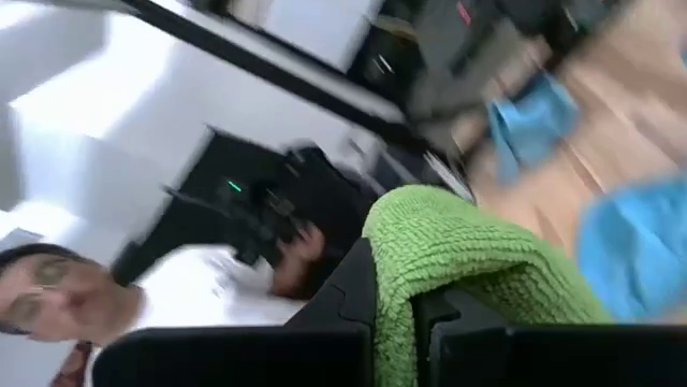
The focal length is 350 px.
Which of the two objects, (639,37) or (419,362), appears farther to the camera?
(639,37)

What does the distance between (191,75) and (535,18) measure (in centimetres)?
287.5

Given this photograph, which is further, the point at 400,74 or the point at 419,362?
the point at 400,74

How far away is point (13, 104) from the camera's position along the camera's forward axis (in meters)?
2.492

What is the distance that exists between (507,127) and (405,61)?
2.507 meters

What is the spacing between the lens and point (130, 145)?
267.1 centimetres

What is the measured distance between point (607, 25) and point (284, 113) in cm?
265.8

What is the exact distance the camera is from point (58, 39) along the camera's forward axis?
8.643 ft

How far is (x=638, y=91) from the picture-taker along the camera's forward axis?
55.1 centimetres

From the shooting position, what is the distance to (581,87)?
66.0 cm

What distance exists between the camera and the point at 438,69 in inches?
44.99

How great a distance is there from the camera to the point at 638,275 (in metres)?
0.435

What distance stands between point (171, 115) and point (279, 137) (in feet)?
2.987

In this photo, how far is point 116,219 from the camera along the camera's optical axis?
2.801 meters

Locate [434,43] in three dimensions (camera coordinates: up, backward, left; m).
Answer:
(0.551, -1.267, -0.306)

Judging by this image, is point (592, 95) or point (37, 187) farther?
point (37, 187)

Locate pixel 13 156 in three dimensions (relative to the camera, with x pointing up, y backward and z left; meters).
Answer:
(0.284, -2.570, 2.513)

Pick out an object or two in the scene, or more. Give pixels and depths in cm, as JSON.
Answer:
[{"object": "green towel", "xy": [397, 282], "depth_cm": 7.7}]
